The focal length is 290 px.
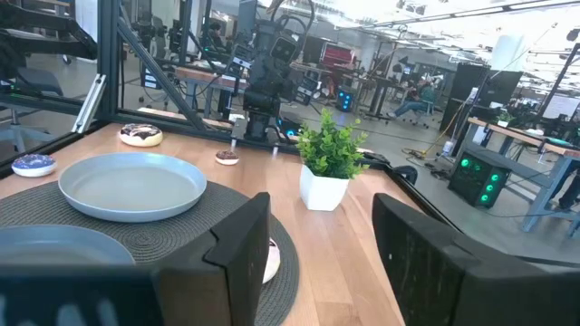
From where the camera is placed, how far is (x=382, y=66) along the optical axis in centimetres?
390.0

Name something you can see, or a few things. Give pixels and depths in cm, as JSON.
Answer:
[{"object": "small potted plant", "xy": [331, 163], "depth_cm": 47.4}]

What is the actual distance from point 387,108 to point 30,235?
4169mm

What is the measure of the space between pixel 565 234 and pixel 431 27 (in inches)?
110.90

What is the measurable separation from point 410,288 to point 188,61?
7.862 feet

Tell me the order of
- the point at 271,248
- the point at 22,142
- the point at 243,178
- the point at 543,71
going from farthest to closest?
the point at 543,71 → the point at 22,142 → the point at 243,178 → the point at 271,248

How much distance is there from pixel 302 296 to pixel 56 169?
41.4 cm

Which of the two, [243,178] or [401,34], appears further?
[401,34]

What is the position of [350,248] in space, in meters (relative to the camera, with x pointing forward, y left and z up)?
(0.431, -0.089, -0.124)

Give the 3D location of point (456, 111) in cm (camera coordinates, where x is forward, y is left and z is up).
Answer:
(388.7, -220.8, 68.4)

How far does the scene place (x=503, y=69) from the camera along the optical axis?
11.880 ft

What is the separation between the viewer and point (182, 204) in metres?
0.395

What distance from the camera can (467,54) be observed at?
150.44 inches

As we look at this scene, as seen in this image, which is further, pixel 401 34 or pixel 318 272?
pixel 401 34

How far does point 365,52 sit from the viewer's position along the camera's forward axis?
3.842 metres

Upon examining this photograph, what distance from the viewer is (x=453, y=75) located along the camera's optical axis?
3.913m

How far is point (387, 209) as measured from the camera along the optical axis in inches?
3.69

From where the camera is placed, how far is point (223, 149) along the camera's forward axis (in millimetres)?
686
